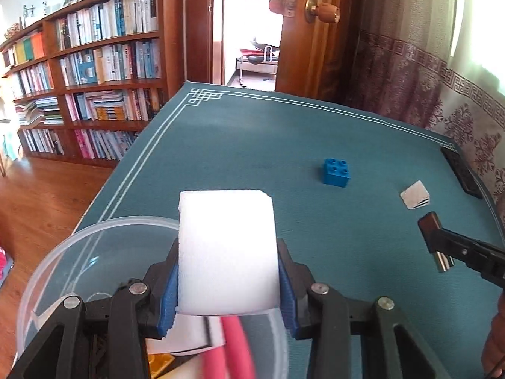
- To crop away whatever lies beyond the white sponge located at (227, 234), on the side opposite the blue toy brick located at (336, 173), which edge of the image would you trim, right or left?
- Left
- If the camera turned away from the blue toy brick located at (336, 173) by mistake, from which edge of the view would the blue toy brick located at (336, 173) leave, left or right?
- Right
- Would the blue toy brick located at (336, 173) need a longer hook than the white sponge to pull it in to the camera?
- Yes
- If you index the photo as a matrix with rows counted from the top, does the white sponge sit in an earlier row than the blue toy brick located at (336, 173)?
- No
- If a sonar at the camera pinged, whose echo would come back first, the white sponge or the blue toy brick located at (336, 173)?
- The white sponge
- Which is safer from a crop that removes the bottom part of the photo, the blue toy brick located at (336, 173) or the white sponge?
- The blue toy brick
